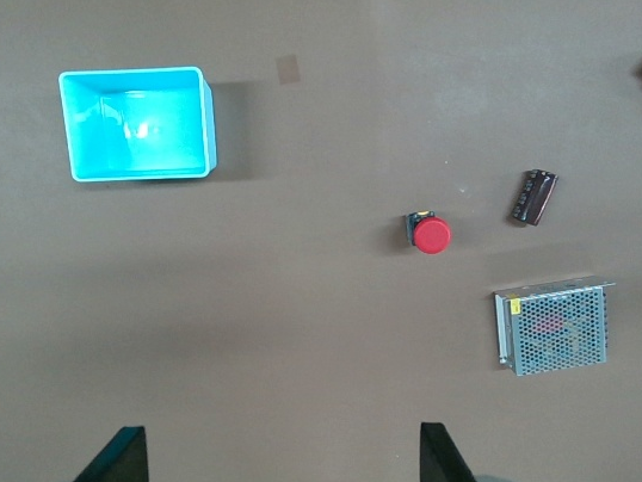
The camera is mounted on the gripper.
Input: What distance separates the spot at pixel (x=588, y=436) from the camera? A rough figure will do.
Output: Roughly 61 cm from the viewpoint.
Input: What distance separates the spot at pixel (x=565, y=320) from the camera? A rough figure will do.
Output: Roughly 54 cm from the viewpoint.
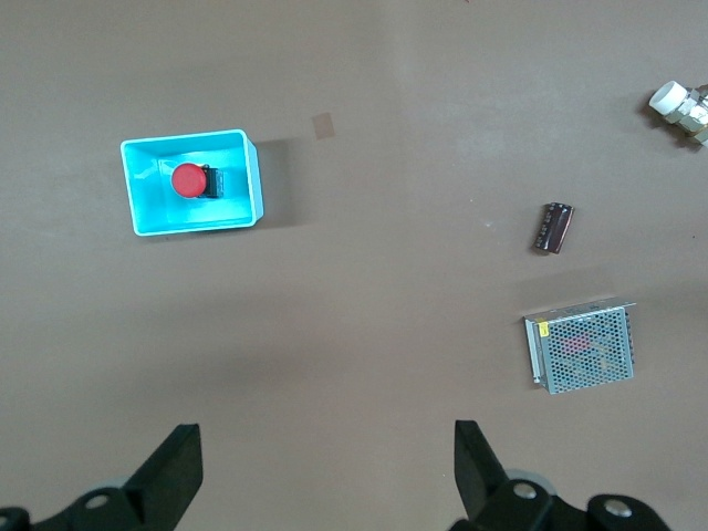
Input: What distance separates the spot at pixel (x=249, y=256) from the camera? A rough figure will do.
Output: Roughly 57 cm from the viewpoint.
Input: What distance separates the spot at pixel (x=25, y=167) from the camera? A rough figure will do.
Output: Roughly 55 cm from the viewpoint.
